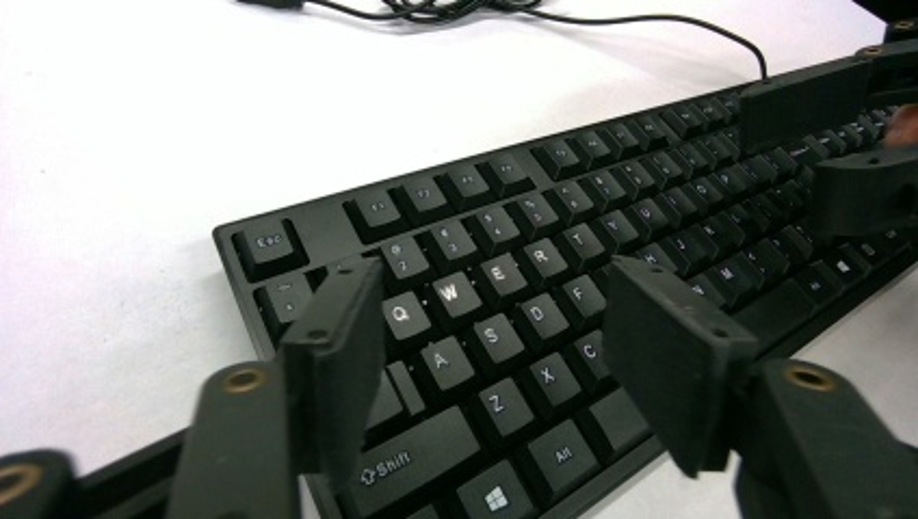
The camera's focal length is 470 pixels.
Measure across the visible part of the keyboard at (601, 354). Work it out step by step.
True size ~ 13.2 cm
Edges: (543, 139), (634, 473)
Size in pixels = sqrt((634 - 543)**2 + (473 - 139)**2) = 346 px
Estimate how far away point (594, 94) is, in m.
0.27
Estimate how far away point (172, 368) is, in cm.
14.2
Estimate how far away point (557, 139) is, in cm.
21.0
